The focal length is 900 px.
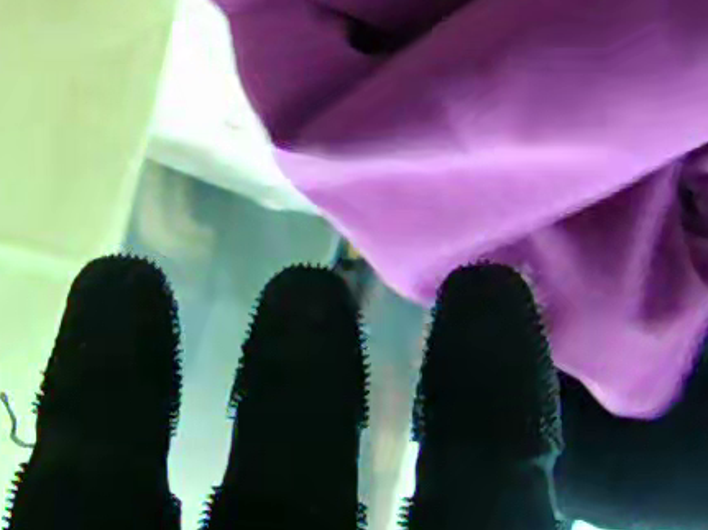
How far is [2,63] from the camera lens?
257 mm

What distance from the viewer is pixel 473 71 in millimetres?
150

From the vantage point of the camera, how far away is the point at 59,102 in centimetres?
28.6

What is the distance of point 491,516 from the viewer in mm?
100

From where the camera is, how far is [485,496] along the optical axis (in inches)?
3.97

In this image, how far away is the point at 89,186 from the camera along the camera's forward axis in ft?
1.014

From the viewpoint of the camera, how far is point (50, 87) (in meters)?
0.279

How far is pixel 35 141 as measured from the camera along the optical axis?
27.7 cm
